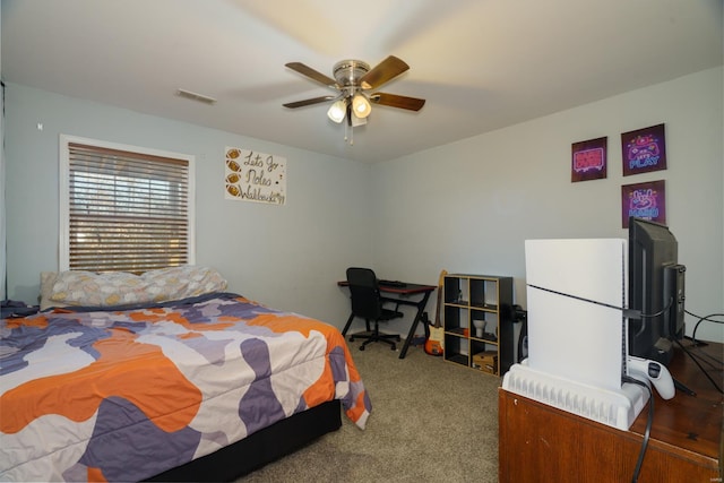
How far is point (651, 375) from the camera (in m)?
0.995
